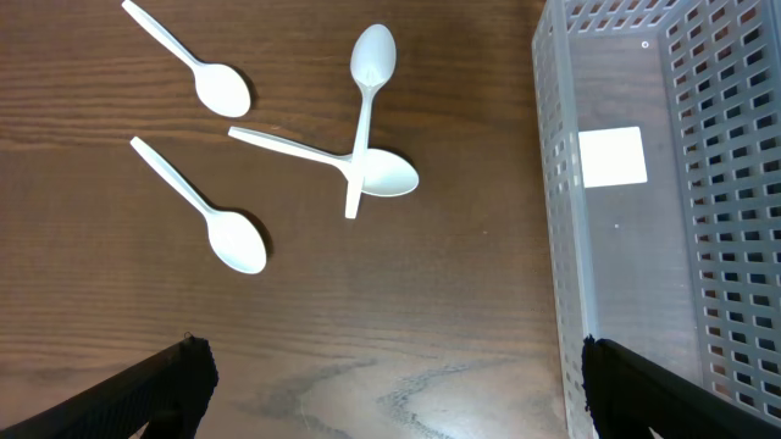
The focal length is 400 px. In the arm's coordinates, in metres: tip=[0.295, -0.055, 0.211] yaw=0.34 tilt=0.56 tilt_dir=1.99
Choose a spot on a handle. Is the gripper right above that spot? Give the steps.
Handle: at (161, 166)
Going straight down, the gripper lands at: (405, 291)
Error right in the image ≈ -0.209 m
Error up in the image ≈ 0.102 m
Image right, in the arm's axes = (cos(yaw), sin(yaw)) = (cos(0.34), sin(0.34)) = (0.943, 0.333)
Image up, in the arm's axes = (-sin(yaw), cos(yaw)) = (-0.333, 0.943)
Move = error right * image right + error up * image up = -0.209 * (0.943, 0.333) + 0.102 * (-0.333, 0.943) = (-0.231, 0.027) m
New position = tip + move = (0.295, -0.055) + (-0.231, 0.027) = (0.064, -0.028) m
Length of the move = sqrt((-0.231)^2 + 0.027^2) = 0.233 m
Lined up (within 0.02 m)? 0.233 >= 0.02, so no
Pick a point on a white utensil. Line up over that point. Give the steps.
White utensil: at (234, 237)
Going straight down, the gripper lands at: (405, 291)
Error right in the image ≈ -0.138 m
Error up in the image ≈ 0.042 m
Image right, in the arm's axes = (cos(yaw), sin(yaw)) = (cos(0.34), sin(0.34)) = (0.943, 0.333)
Image up, in the arm's axes = (-sin(yaw), cos(yaw)) = (-0.333, 0.943)
Move = error right * image right + error up * image up = -0.138 * (0.943, 0.333) + 0.042 * (-0.333, 0.943) = (-0.144, -0.006) m
New position = tip + move = (0.295, -0.055) + (-0.144, -0.006) = (0.151, -0.061) m
Length of the move = sqrt((-0.144)^2 + (-0.006)^2) = 0.144 m
Lined up to begin with (within 0.02 m)? 0.144 >= 0.02, so no
